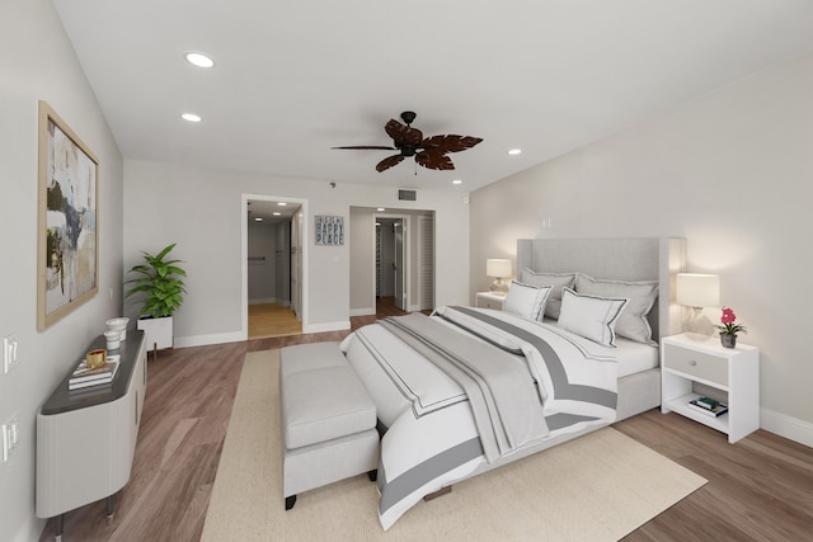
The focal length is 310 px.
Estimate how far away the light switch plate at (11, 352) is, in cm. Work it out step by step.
Endpoints: (7, 336), (7, 373)
Actual size ≈ 14.3 cm
Size in the image = 373 − 336 = 37 px
Distance = focal length × actual size ÷ size in the image = 310 × 14.3 ÷ 37 = 119.8 cm
